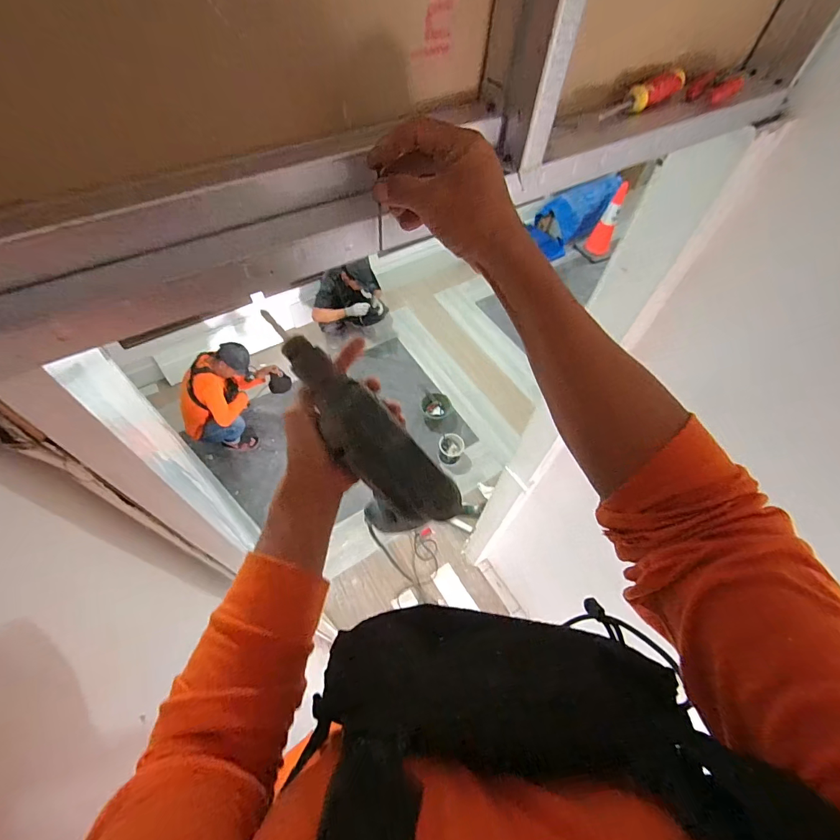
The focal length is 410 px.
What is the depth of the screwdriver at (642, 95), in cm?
50.0
